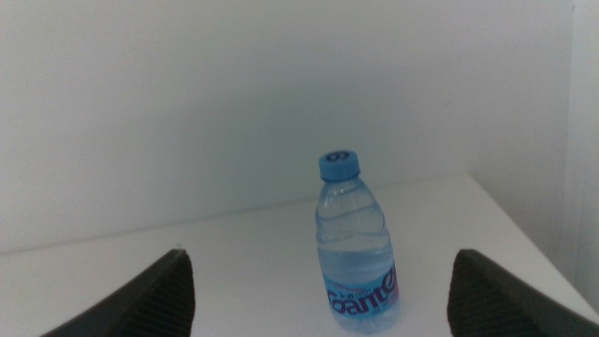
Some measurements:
Q1. The blue cap — how far ahead of the fingertips along the approach axis? I need it in cm. Roughly is fine. Number only.
A1. 20

Q2. Relative to where the hand is now, is the blue cap left or right?
A2. right

